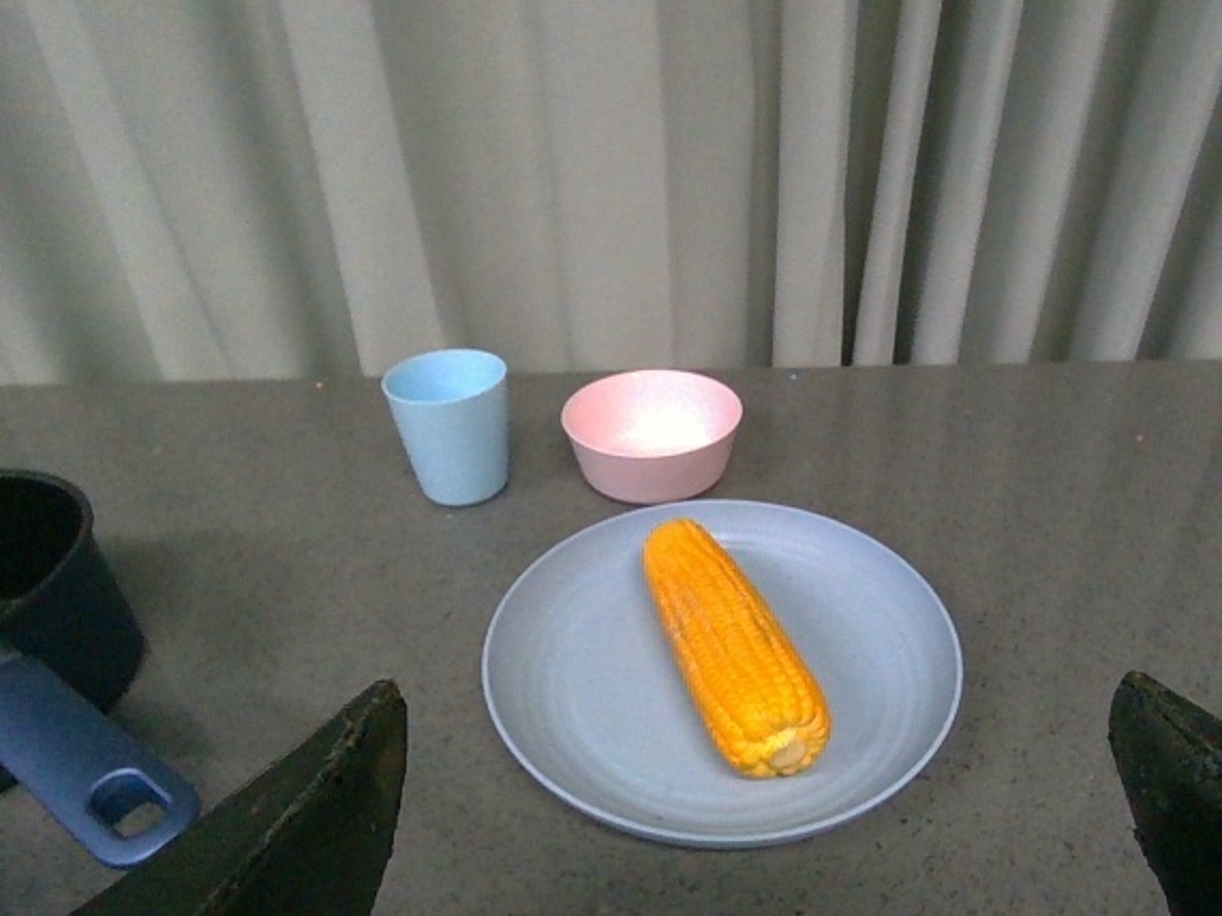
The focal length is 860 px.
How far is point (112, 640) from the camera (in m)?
0.410
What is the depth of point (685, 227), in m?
0.658
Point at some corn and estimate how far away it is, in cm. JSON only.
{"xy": [758, 700], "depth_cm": 34.7}
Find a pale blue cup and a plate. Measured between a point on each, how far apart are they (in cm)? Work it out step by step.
Pale blue cup: pixel (463, 467), depth ≈ 53.2 cm
Plate: pixel (587, 700), depth ≈ 40.1 cm
Gap in the image plane ≈ 14.8 cm
Depth gap = 53.2 − 40.1 = 13.1 cm
Total distance = √(gap in the image plane² + depth gap²) = √(14.8² + 13.1²) = 19.8 cm
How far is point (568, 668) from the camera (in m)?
0.416
